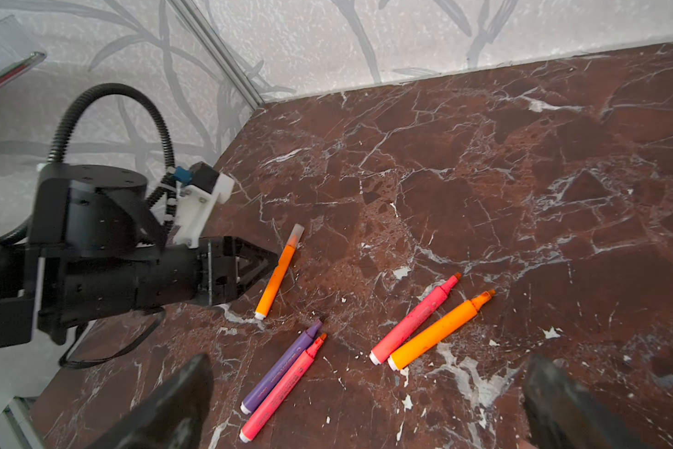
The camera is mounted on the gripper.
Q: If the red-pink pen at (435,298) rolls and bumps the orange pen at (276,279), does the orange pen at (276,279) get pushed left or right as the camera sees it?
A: Left.
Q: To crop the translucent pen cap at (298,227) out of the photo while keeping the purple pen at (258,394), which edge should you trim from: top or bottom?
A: Top.
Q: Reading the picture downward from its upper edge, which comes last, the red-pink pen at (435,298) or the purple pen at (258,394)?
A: The purple pen.
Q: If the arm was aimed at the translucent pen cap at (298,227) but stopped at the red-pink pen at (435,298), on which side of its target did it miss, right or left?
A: Right.
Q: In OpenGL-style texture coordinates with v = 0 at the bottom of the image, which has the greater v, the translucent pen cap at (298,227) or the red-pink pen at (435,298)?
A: The translucent pen cap.
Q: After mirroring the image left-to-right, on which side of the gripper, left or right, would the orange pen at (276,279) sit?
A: Right.
